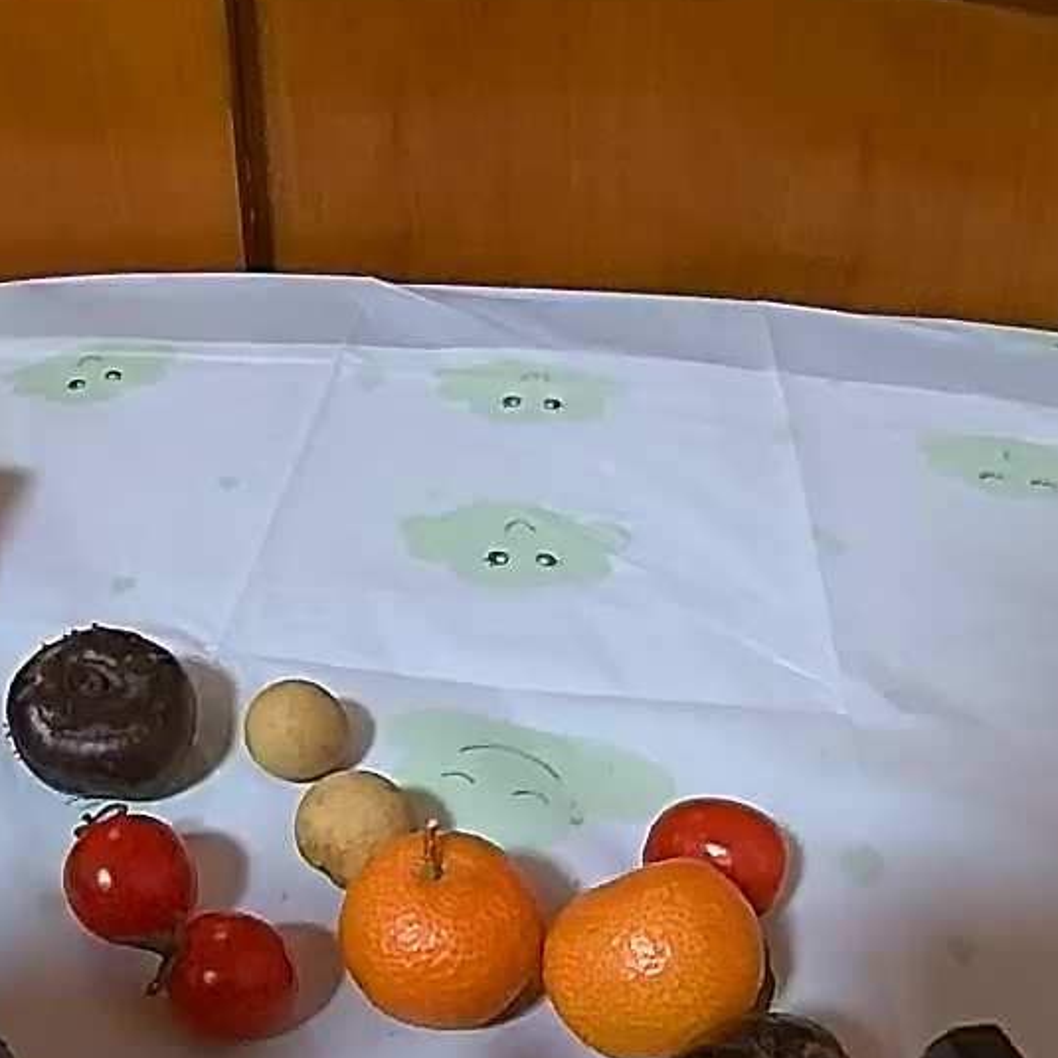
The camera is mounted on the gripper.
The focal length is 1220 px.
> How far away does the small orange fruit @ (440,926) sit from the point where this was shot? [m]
0.223
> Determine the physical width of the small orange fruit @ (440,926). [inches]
1.5
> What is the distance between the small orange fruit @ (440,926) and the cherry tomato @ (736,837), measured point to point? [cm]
7.2
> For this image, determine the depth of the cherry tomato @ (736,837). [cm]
25.6
